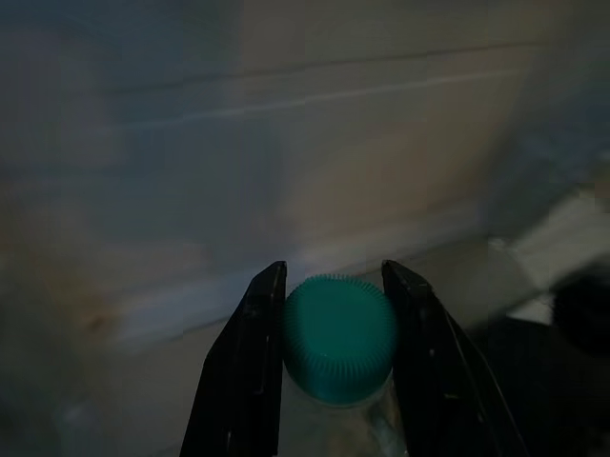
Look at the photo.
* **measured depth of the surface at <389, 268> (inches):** 4.1
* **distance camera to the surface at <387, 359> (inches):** 3.2
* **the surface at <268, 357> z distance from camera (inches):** 3.1
